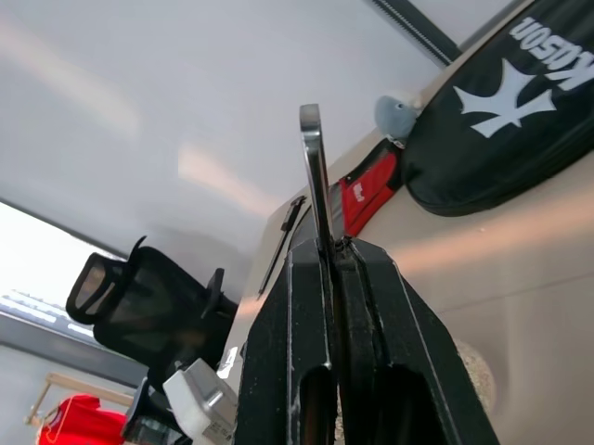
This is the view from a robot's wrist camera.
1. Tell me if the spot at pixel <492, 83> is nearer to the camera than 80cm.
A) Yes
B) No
A
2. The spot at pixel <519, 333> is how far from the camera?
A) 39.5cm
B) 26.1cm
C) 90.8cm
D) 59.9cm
B
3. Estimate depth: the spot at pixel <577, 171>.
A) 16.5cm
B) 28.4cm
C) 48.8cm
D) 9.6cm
B
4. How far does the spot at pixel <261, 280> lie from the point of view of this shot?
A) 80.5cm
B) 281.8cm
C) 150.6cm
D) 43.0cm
A
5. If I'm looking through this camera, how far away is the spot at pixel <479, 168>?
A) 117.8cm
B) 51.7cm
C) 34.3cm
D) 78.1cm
C
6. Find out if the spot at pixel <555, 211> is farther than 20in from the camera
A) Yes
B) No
B
